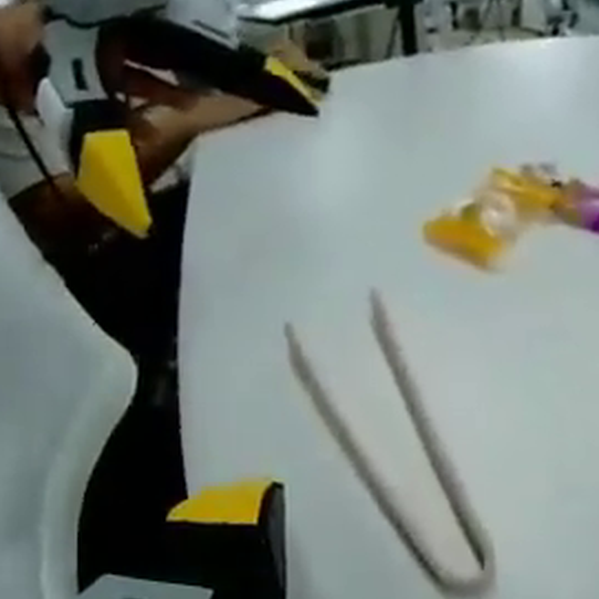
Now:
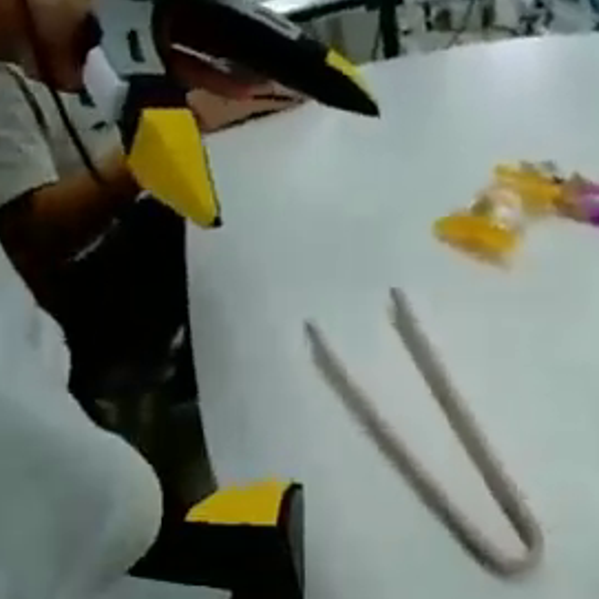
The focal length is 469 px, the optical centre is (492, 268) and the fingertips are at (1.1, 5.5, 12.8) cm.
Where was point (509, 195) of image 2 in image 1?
[502, 199]
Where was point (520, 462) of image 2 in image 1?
[483, 479]
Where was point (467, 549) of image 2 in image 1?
[421, 566]
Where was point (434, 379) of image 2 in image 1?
[406, 388]
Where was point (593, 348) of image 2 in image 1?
[574, 362]
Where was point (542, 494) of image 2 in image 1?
[499, 513]
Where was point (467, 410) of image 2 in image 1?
[434, 422]
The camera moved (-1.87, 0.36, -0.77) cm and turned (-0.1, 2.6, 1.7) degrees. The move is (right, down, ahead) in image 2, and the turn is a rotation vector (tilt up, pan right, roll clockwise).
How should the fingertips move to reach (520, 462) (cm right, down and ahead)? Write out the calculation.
Same point in image 1: (483, 479)
Lens distortion: noticeable, but triangulation still works here
With the camera's turn undone = (483, 479) rotated by (0.1, -2.6, -1.7) degrees = (468, 479)
Disparity in x = 468 − 520 = -52 px
Pixels from centre = 468 − 492 = -24 px
Depth = (focal length × move right − pixels from centre × move ahead) / disparity = (469 × (-1.87) − (-24) × (-0.77)) / (-52) = (-877.03 − 18.48) / (-52) = -895.51 / (-52) = 17.2 cm
Right of the camera ≈ 1.1 cm
Down from the camera ≈ 7.6 cm
From the fingertips = (right, down, depth) − fingertips = (1.1, 7.6, 17.2) − (1.1, 5.5, 12.8) = (0.0, 2.1, 4.4) cm
Between the fingers? no
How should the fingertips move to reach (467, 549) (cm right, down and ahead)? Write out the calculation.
Same point in image 1: (421, 566)
Lens distortion: too large to triangulate
Depth ≈ 14.1 cm
Right of the camera ≈ -0.9 cm
Down from the camera ≈ 9.7 cm
From the fingertips = (right, down, depth) − fingertips = (-0.9, 9.7, 14.1) − (1.1, 5.5, 12.8) = (-2.0, 4.2, 1.3) cm
Between the fingers? no
